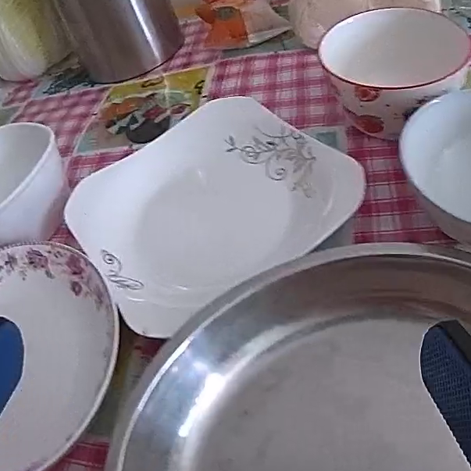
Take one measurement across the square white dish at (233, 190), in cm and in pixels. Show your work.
True size: about 16.9 cm
Edges: (101, 272), (317, 140)
Apparent size = sqrt((317 - 101)^2 + (272 - 140)^2) = 253 px
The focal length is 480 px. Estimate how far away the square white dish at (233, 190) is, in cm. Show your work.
Depth = focal length * true size / apparent size = 480 * 16.9 / 253 = 32.1 cm
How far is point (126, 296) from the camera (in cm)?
27.2
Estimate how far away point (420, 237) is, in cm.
27.5
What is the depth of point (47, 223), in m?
0.356
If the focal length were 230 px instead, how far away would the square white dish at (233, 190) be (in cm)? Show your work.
Depth = focal length * true size / apparent size = 230 * 16.9 / 253 = 15.4 cm
